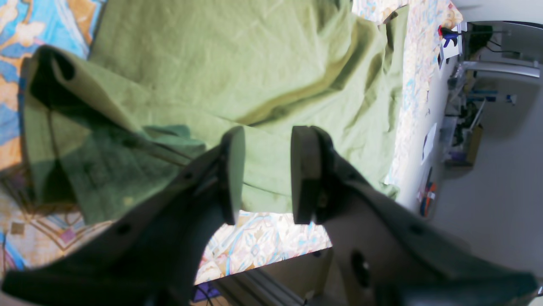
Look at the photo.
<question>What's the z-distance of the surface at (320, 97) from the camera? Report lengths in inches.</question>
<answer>11.4</answer>
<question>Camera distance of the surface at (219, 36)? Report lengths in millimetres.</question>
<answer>190</answer>
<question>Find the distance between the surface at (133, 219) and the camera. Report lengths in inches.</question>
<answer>2.5</answer>
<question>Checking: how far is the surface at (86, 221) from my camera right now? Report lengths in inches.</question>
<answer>5.7</answer>
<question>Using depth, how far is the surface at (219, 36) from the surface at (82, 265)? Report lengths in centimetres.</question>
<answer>18.6</answer>
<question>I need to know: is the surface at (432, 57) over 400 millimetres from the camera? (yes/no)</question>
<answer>Yes</answer>
